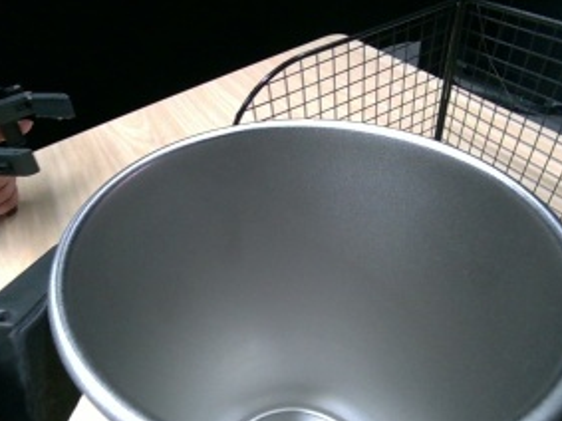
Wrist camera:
- What depth would a depth sensor at the camera report for the spot at pixel column 346, row 356? Round it.
- 5 in
- For this image, is the camera closer to the spot at pixel column 286, row 356 or not, when compared with the spot at pixel column 18, row 366?
- No
- Quick one: depth of the spot at pixel column 233, row 193? Round it.
- 4 in
- If you stretched a string from the spot at pixel column 286, row 356 straight to the spot at pixel column 233, row 193, how long would it be? Round it.
- 2 in
- How much distance lies between the spot at pixel column 513, row 171 and the spot at pixel column 346, row 356, point to point? Round it.
- 14 in
